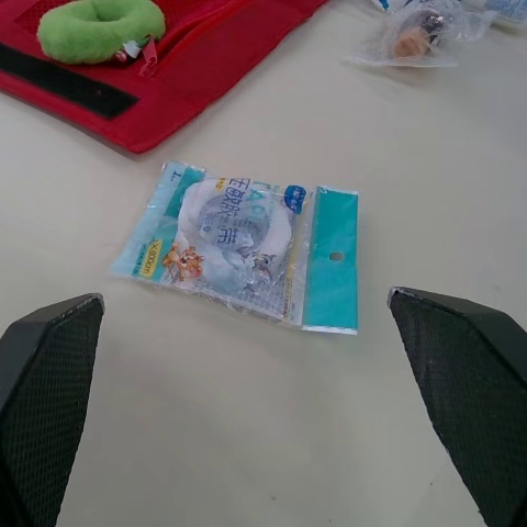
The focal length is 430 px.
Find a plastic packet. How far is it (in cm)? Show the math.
Location: (258, 247)
Edges: (136, 228), (356, 265)
Span in pixels = sqrt((356 - 136)**2 + (265 - 228)**2) = 223 px
Physical span ~ 9.1 cm
Depth = focal length * physical span / span in pixels = 430 * 9.1 / 223 = 17.5 cm
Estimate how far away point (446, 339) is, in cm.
8.0
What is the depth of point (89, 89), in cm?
22.8
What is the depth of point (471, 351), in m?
0.072
